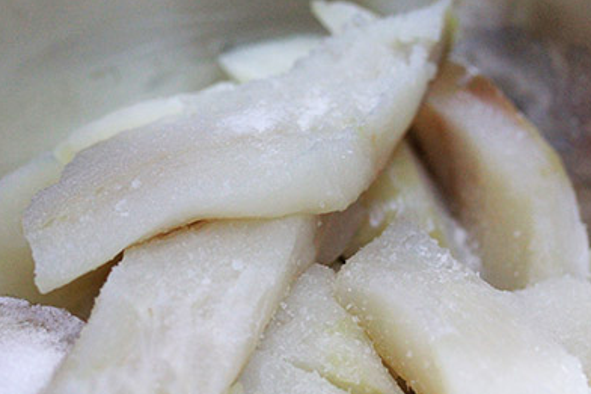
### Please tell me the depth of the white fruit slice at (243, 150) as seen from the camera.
9 inches

